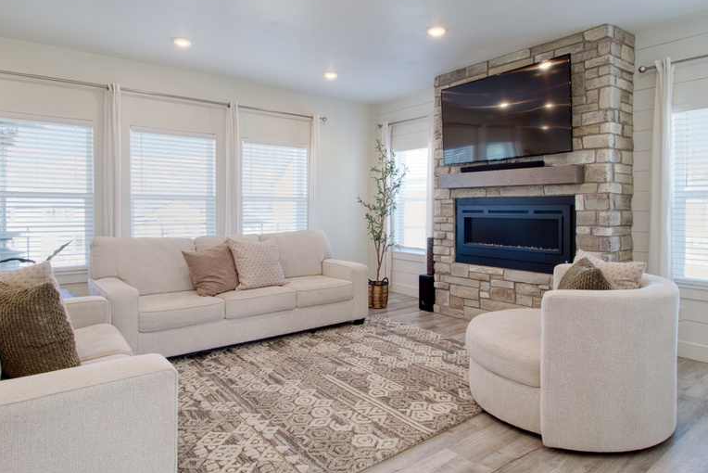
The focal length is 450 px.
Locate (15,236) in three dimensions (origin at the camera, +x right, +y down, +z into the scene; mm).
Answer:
(-3020, -4, 4088)

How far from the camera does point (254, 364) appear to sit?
11.0 feet

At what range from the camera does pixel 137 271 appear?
12.2 feet

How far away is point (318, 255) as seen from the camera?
4702mm

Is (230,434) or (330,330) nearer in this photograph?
(230,434)

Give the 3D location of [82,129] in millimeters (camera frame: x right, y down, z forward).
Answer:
(-2602, -1036, 4327)

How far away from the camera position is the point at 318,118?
18.8ft

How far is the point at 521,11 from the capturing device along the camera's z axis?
3210 millimetres

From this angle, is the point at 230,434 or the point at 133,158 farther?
the point at 133,158

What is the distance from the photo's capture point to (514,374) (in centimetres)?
223

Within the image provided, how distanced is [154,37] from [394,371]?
3.43 metres

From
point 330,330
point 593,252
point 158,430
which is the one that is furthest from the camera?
point 330,330

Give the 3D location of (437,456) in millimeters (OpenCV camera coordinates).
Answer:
(389, 1011, 2108)

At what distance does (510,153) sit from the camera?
4.09 metres

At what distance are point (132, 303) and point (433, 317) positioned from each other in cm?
286

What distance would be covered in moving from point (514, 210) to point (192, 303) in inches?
115

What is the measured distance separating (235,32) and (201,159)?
171 cm

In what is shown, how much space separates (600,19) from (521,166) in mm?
1320

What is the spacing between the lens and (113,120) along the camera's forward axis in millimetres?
4352

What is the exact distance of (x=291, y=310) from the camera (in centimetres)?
398

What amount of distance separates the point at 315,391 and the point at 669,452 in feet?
6.12

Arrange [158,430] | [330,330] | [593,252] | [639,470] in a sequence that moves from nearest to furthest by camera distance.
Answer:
[158,430] < [639,470] < [593,252] < [330,330]

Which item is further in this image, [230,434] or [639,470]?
[230,434]
